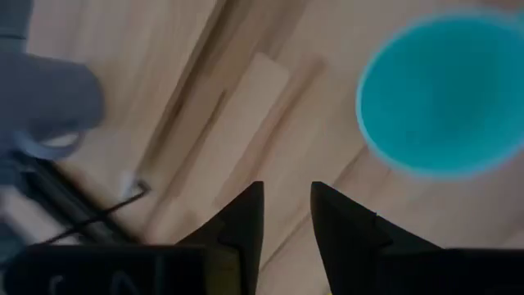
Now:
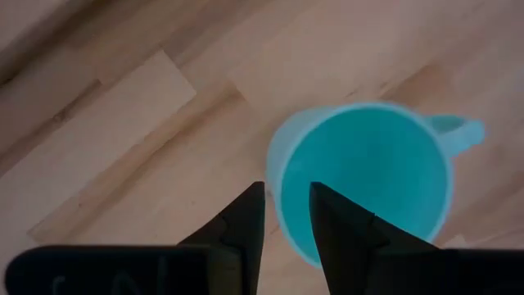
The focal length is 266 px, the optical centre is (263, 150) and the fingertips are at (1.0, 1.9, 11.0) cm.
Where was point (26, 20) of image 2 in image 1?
[181, 66]
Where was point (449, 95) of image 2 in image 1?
out of view
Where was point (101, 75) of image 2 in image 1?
[226, 85]
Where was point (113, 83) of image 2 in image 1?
[234, 87]
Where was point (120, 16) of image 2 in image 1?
[227, 40]
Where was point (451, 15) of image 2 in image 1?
out of view
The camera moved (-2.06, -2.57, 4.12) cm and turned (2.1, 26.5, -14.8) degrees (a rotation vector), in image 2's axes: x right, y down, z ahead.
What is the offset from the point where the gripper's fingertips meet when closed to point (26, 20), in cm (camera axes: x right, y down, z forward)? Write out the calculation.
Same point in image 1: (181, 66)
Lens distortion: small
With the camera's turn undone = (181, 66) rotated by (-2.1, -26.5, 14.8) degrees = (49, 13)
Disparity in x = 49 - 26 = 23 px
Pixels from centre = 49 - 263 = -214 px
Depth = (focal length * move right - pixels from centre * move ahead) / disparity = (266 * (-2.06) - (-214) * 4.12) / 23 = (-547.96 - (-881.68)) / 23 = 333.72 / 23 = 14.5 cm
Right of the camera: about -13.1 cm
Down from the camera: about -7.2 cm
Offset = (right, down, depth) - fingertips = (-13.1, -7.2, 14.5) - (1.0, 1.9, 11.0) = (-14.1, -9.1, 3.5) cm
Between the fingers? no
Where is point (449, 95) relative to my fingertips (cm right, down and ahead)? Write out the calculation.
Same point in image 1: out of view, so can't triangulate
Depth: about 21.9 cm
Right of the camera = (x - centre x) * depth / focal length = (449 - 263) * 21.9 / 266 = 15.3 cm
Down from the camera = (y - centre y) * depth / focal length = (95 - 150) * 21.9 / 266 = -4.5 cm
Offset = (right, down, depth) - fingertips = (15.3, -4.5, 21.9) - (1.0, 1.9, 11.0) = (14.3, -6.4, 10.9) cm
Between the fingers? no
